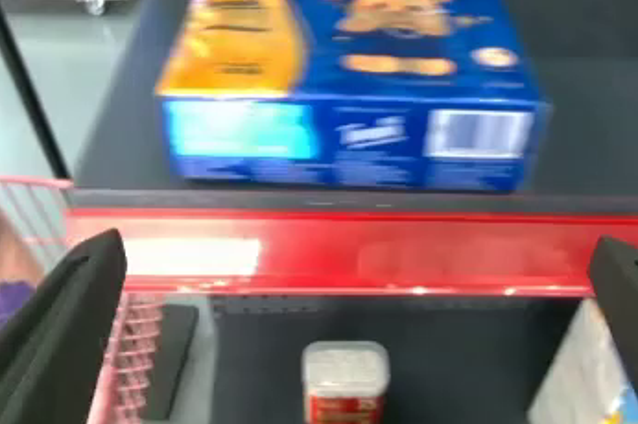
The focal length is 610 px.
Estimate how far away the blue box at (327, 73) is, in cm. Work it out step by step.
Real size ≈ 15.6 cm
Opposite edges: (164, 66), (534, 84)
Size in pixels = √((534 − 164)² + (84 − 66)²) = 370 px
Distance = focal length × real size ÷ size in pixels = 610 × 15.6 ÷ 370 = 25.7 cm
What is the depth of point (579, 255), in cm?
27.6
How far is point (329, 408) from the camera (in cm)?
63.5
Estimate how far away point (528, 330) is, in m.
0.759
